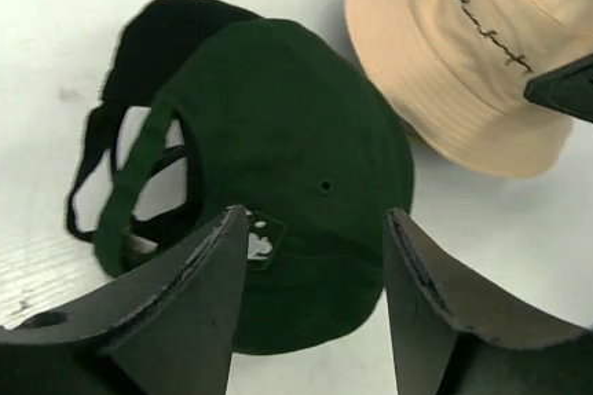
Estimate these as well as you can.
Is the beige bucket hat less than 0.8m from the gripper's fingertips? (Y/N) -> Y
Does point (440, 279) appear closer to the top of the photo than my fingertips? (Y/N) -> N
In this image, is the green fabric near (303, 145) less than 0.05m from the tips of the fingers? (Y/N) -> N
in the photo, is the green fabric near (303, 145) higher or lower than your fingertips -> higher
